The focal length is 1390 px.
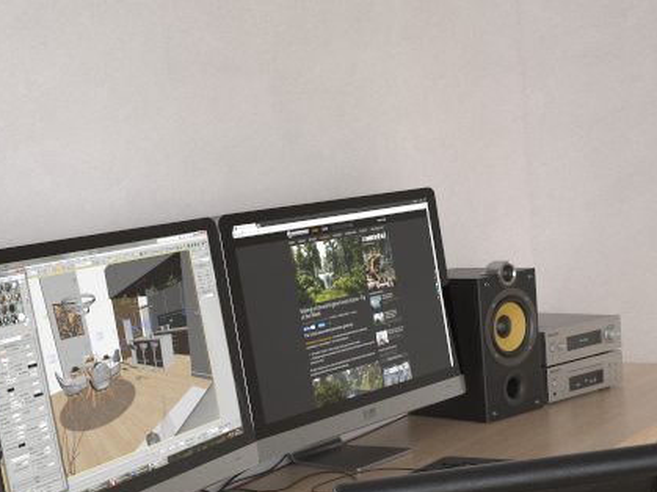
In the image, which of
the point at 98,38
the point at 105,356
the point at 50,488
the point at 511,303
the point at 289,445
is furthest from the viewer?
the point at 511,303

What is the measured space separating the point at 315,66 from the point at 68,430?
120cm

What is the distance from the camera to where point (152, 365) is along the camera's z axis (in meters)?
2.29

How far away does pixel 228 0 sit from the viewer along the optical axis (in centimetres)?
275

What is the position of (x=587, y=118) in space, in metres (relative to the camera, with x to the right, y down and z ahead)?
(0.68, -0.33, 3.78)

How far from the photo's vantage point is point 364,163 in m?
3.16

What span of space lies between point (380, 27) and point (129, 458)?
4.61 ft

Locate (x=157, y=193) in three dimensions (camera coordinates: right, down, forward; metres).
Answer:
(-0.31, -0.10, 2.55)

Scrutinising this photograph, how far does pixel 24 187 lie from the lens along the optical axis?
2260 millimetres

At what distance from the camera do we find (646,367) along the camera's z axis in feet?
12.1

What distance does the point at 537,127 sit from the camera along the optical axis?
12.7 ft

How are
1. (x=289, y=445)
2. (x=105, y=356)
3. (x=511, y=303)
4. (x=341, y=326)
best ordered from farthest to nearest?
(x=511, y=303)
(x=341, y=326)
(x=289, y=445)
(x=105, y=356)

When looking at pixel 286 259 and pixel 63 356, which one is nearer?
pixel 63 356

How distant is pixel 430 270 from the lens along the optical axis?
305 centimetres

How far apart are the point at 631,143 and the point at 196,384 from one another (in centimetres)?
174

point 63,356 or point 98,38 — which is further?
point 98,38

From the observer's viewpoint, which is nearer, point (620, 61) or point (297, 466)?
point (297, 466)

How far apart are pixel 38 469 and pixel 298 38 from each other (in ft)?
4.18

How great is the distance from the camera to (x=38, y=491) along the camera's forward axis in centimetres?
199

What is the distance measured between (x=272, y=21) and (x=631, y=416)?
115 centimetres

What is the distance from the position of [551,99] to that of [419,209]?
928 mm

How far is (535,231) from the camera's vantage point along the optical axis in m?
3.89

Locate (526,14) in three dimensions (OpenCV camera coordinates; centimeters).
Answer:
(53, -61, 385)
